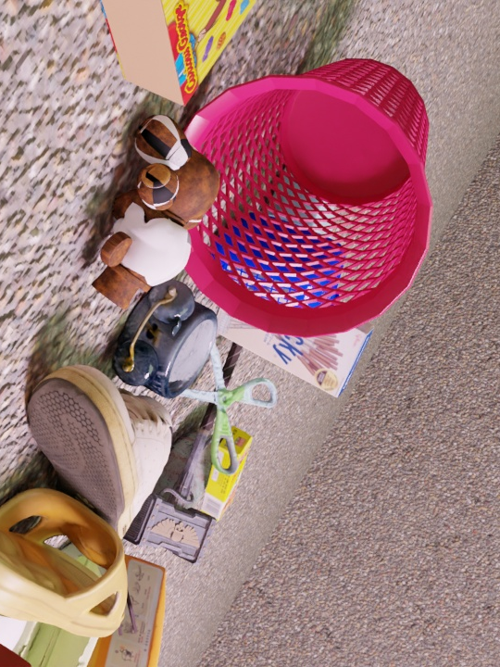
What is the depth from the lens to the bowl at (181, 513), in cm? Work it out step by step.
Opposite edges: (202, 432), (154, 543)
Actual size parallel to the image plane ≈ 14.4 cm
Apparent size = √((202 - 154)² + (543 - 432)²) = 121 px
Focal length ≈ 850 px
Distance from the camera = focal length × actual size / apparent size = 850 × 14.4 / 121 = 101.2 cm
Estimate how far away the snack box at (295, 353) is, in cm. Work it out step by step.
Opposite edges: (221, 334), (366, 345)
Actual size parallel to the image plane ≈ 14.7 cm
Apparent size = √((366 - 221)² + (345 - 334)²) = 145 px
Distance from the camera = focal length × actual size / apparent size = 850 × 14.7 / 145 = 86.2 cm
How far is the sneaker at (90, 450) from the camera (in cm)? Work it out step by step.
Opposite edges: (43, 379), (154, 488)
Actual size parallel to the image plane ≈ 11.7 cm
Apparent size = √((154 - 43)² + (488 - 379)²) = 156 px
Distance from the camera = focal length × actual size / apparent size = 850 × 11.7 / 156 = 63.8 cm
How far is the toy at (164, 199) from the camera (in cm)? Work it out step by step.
Opposite edges: (174, 121), (116, 305)
Actual size parallel to the image plane ≈ 12.3 cm
Apparent size = √((174 - 116)² + (305 - 121)²) = 193 px
Distance from the camera = focal length × actual size / apparent size = 850 × 12.3 / 193 = 54.2 cm
